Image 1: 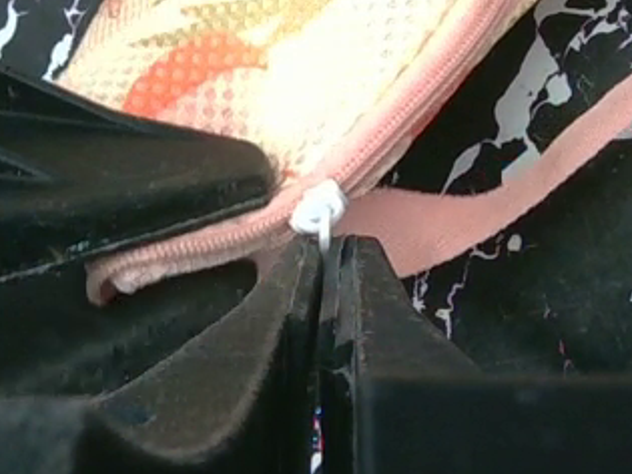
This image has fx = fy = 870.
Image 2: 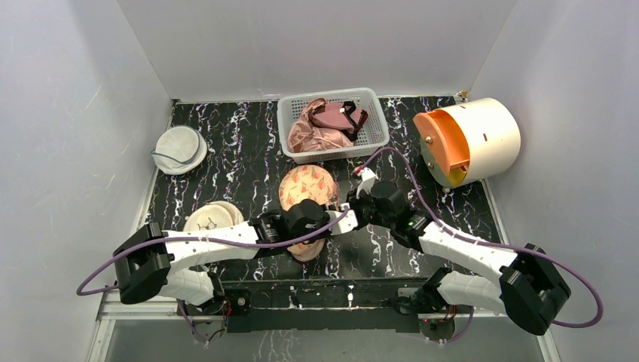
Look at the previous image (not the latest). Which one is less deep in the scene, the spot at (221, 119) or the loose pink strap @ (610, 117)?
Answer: The spot at (221, 119).
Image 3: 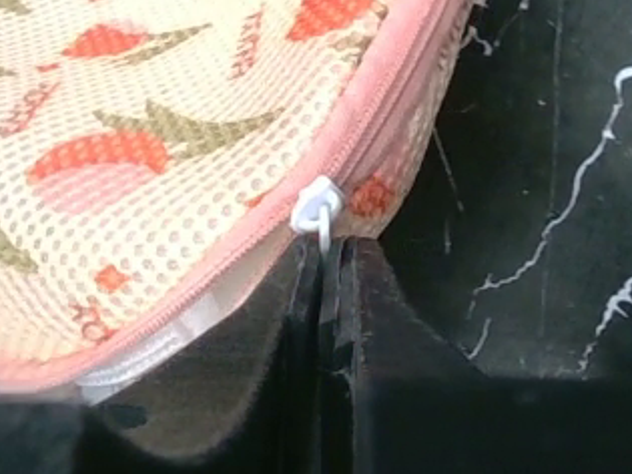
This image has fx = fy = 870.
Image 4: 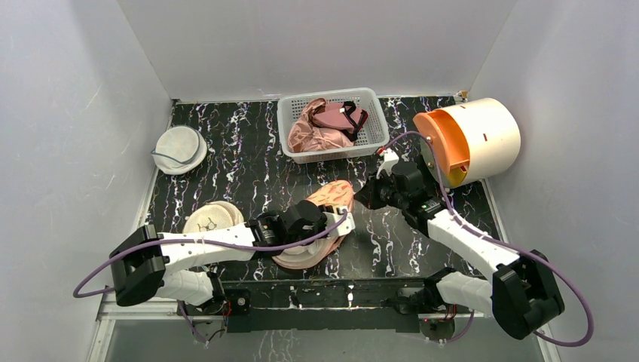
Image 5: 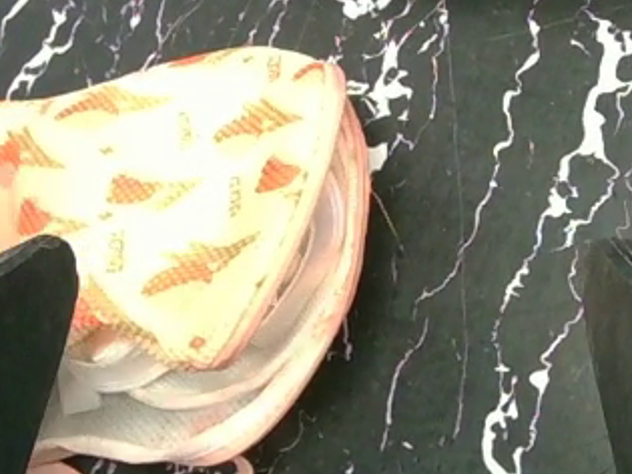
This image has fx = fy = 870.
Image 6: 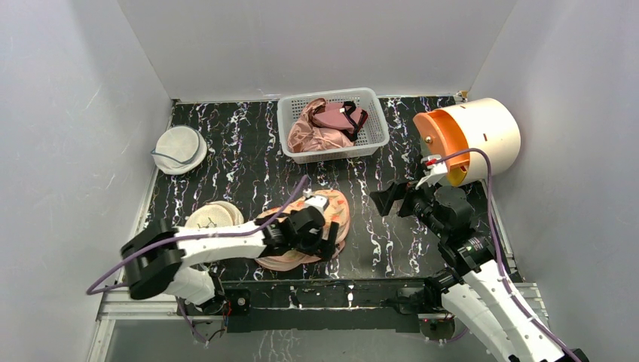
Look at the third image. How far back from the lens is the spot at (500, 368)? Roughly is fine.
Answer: About 25 centimetres.
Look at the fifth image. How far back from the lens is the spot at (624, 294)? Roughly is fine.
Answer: About 13 centimetres.
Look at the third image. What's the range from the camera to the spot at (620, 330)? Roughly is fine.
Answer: About 23 centimetres.
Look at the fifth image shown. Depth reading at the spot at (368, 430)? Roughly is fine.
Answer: About 35 centimetres.
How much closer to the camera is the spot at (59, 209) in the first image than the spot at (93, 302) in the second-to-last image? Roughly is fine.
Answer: 21 centimetres.
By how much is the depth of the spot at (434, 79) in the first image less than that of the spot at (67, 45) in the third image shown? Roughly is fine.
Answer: 7 centimetres.
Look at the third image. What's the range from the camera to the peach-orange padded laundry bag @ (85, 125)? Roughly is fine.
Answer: About 18 centimetres.
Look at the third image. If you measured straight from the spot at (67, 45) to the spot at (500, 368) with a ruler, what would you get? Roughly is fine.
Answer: About 14 centimetres.
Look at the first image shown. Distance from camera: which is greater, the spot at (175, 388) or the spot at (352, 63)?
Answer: The spot at (352, 63).
